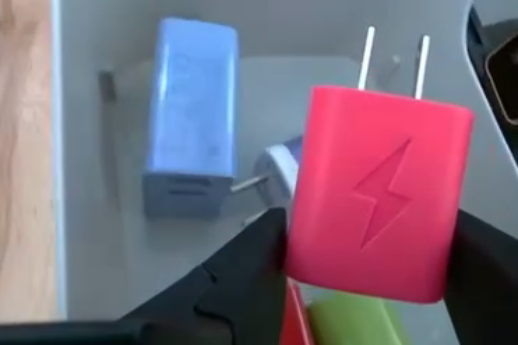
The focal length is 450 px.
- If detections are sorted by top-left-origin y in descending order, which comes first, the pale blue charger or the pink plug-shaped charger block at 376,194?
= the pink plug-shaped charger block
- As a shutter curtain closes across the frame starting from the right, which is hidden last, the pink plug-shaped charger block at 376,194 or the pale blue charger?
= the pale blue charger
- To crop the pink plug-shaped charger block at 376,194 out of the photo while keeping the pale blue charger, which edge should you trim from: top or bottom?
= bottom
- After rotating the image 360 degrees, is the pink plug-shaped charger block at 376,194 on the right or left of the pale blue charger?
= right
